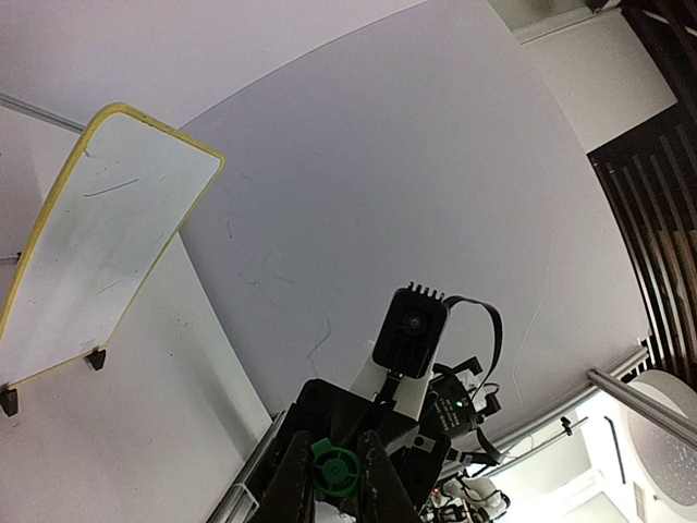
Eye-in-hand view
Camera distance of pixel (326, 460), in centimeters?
Approx. 8.1 cm.
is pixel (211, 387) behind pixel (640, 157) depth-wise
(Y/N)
N.
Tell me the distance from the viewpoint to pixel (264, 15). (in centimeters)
Approx. 62.5 cm.
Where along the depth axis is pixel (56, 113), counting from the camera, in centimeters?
Approx. 53.0 cm.
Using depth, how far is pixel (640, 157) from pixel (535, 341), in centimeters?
Approx. 161.5 cm.
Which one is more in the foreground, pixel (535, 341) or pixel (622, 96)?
Pixel (535, 341).
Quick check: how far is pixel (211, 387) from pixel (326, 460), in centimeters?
Approx. 65.1 cm.
